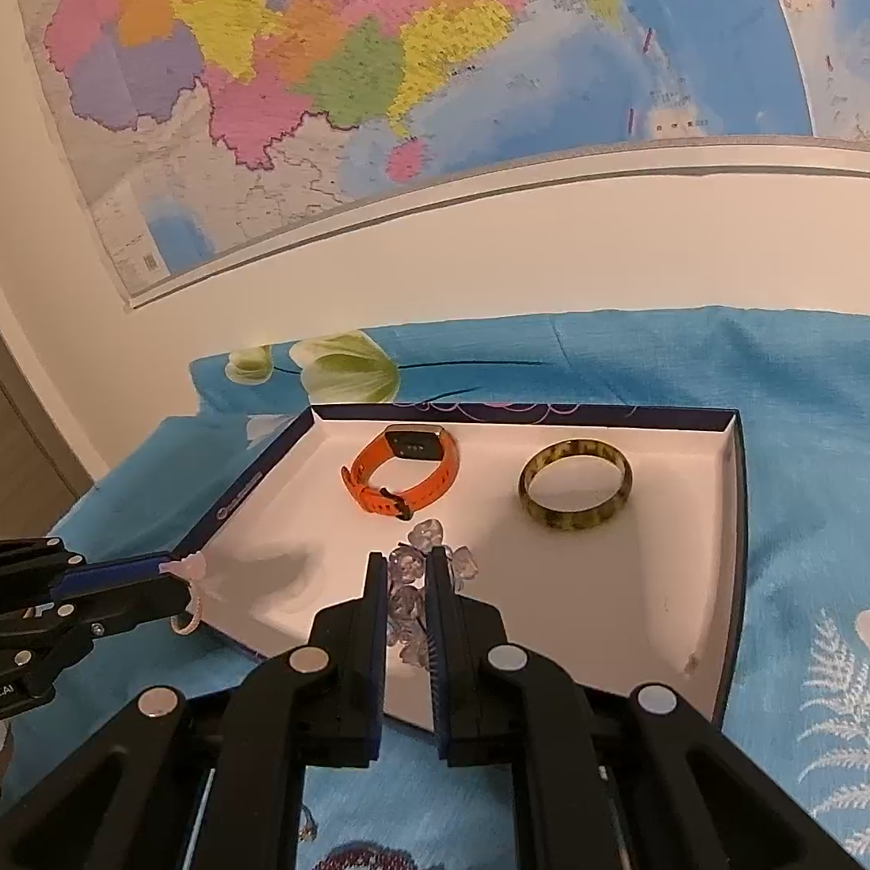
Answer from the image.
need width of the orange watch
6.7 centimetres

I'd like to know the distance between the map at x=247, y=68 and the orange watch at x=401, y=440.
33.3 centimetres

